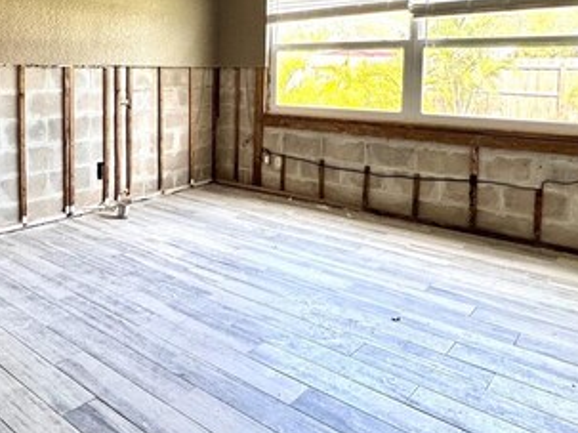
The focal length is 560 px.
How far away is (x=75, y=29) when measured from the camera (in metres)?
4.39

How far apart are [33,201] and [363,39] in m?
3.20

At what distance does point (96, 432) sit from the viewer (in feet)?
6.67

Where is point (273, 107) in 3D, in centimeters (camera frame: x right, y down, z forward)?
(-18, -113, 566)

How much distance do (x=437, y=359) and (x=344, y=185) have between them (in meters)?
2.76

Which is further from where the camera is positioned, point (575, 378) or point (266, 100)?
point (266, 100)

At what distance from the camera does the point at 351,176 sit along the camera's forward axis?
17.2 ft

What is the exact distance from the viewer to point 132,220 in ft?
15.3

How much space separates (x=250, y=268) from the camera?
3700 mm

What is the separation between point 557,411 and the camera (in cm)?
241

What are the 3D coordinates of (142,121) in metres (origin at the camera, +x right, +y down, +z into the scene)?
(-1.44, -0.94, 5.22)

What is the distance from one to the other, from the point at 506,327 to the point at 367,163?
2323 mm

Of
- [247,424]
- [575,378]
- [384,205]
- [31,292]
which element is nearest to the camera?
[247,424]

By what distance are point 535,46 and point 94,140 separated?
3.61 meters

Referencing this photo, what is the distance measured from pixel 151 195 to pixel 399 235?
243cm

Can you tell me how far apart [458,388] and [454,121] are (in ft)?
8.74

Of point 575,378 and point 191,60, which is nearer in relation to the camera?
point 575,378

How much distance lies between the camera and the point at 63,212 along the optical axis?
15.2ft

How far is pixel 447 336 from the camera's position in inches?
115

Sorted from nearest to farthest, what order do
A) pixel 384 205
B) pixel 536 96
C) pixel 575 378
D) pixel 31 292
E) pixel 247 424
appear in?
pixel 247 424 → pixel 575 378 → pixel 31 292 → pixel 536 96 → pixel 384 205

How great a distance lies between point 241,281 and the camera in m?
3.47

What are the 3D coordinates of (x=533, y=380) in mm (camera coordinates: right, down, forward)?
(1013, 676, 2606)
